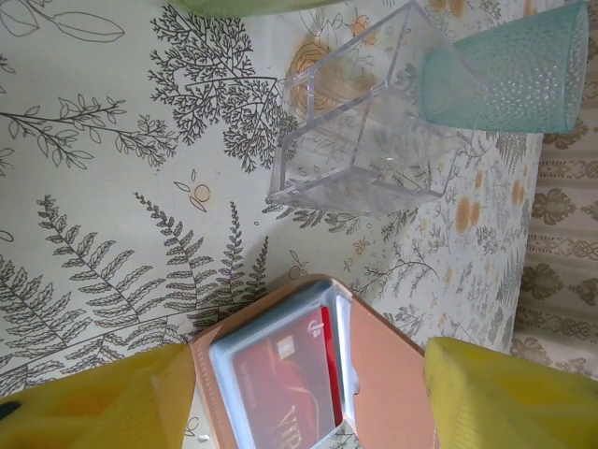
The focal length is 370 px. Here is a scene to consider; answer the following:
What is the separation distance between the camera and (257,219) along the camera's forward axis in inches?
7.04

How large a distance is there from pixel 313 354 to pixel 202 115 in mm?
123

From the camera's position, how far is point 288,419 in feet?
0.597

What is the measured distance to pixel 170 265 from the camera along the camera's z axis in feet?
0.484

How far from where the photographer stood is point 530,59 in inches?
8.40

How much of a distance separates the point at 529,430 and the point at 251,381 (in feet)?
0.425

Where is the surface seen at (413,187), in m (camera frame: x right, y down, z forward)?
(0.091, -0.031, 0.298)

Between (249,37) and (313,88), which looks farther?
(313,88)

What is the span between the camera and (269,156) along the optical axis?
180mm

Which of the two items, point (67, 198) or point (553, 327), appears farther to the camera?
point (553, 327)

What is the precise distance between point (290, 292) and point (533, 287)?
65.8 cm

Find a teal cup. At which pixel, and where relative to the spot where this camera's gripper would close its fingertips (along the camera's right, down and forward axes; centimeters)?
[509,70], offset (12.6, -13.0, 12.9)

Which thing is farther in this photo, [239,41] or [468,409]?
[239,41]

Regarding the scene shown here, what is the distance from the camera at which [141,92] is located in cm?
13.1

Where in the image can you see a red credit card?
(285,374)

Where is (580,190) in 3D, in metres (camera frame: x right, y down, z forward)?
(0.488, -0.061, 0.631)

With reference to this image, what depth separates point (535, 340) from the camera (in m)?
0.666

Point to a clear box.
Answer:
(355, 178)

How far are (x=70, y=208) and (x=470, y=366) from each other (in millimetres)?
124

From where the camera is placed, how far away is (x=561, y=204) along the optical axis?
0.649m
